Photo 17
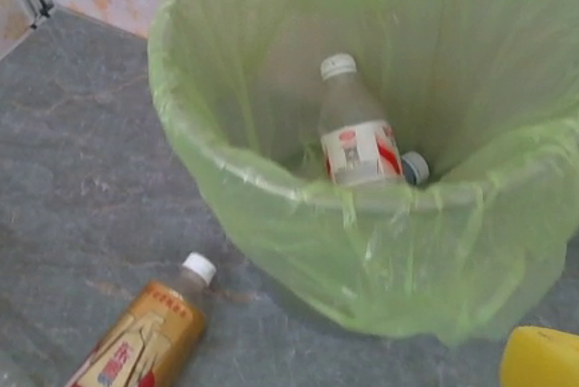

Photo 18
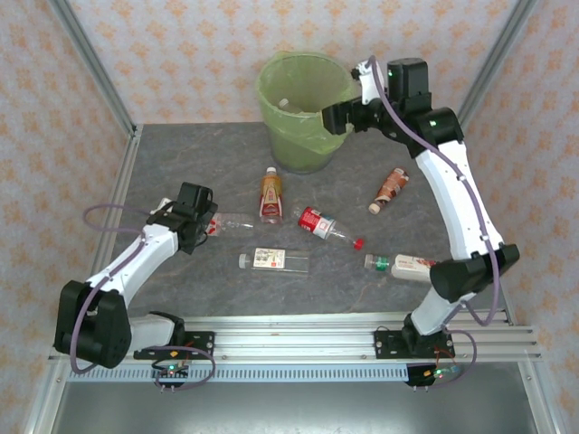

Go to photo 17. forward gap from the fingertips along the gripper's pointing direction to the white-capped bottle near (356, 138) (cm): 33.6
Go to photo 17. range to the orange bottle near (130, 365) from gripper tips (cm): 36.6
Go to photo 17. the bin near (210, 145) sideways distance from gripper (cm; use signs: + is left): +1.6
